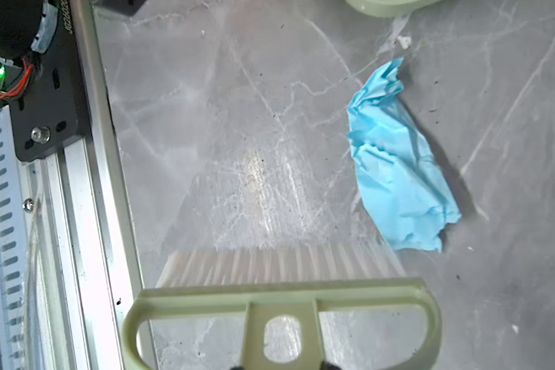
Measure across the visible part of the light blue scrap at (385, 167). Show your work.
Real size ≈ 3.7 cm
Edges: (357, 178), (431, 150)
Size in pixels = √((431 − 357)² + (178 − 150)²) = 79 px
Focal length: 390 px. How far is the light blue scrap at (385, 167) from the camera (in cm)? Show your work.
Distance from the camera = focal length × real size ÷ size in pixels = 390 × 3.7 ÷ 79 = 18.3 cm
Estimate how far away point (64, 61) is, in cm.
28.9
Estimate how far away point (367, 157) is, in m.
0.186
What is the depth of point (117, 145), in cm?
27.5
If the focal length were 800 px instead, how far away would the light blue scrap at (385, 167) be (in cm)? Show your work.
Distance from the camera = focal length × real size ÷ size in pixels = 800 × 3.7 ÷ 79 = 37.5 cm
